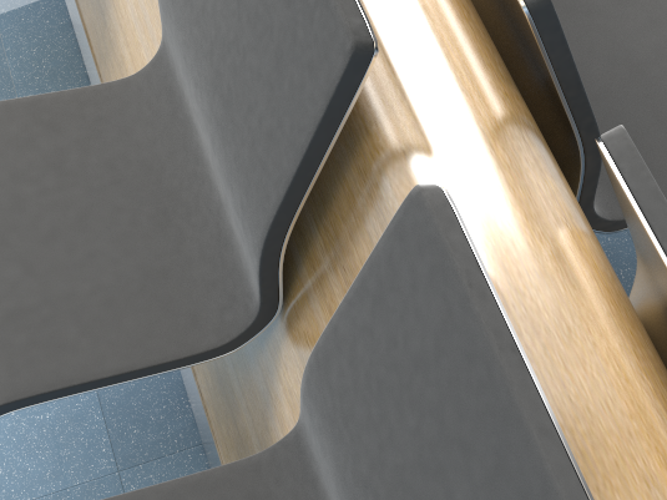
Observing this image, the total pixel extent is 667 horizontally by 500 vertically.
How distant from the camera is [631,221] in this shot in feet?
3.63

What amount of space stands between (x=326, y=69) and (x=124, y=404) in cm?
92

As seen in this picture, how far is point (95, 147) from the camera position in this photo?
1.66 m

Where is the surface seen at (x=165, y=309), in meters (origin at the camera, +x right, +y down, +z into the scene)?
(-0.23, 0.08, 1.52)

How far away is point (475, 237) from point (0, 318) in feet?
2.32

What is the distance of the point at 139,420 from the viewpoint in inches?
72.8

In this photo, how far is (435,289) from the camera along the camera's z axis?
98 centimetres

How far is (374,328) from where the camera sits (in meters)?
1.08

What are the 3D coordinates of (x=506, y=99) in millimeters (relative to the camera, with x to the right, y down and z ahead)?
(188, -164, 1203)

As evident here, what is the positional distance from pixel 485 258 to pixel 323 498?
0.40 metres

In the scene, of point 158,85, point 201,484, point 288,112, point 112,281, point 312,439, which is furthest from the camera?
point 158,85

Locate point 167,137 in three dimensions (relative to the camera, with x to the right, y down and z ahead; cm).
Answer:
(-24, -16, 166)

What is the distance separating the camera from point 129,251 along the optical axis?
1.57 m

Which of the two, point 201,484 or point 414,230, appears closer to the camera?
point 414,230

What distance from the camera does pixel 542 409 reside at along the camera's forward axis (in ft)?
2.91

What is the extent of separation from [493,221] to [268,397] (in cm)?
56

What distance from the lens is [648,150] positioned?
64.3 inches

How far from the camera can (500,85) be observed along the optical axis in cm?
122

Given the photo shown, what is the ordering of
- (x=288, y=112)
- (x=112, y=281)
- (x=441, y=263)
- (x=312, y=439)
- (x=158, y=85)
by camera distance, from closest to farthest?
(x=441, y=263), (x=288, y=112), (x=312, y=439), (x=112, y=281), (x=158, y=85)

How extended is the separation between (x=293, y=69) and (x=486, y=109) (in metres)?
0.21

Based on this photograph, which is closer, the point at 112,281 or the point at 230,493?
the point at 230,493

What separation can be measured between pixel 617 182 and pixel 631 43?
78 cm
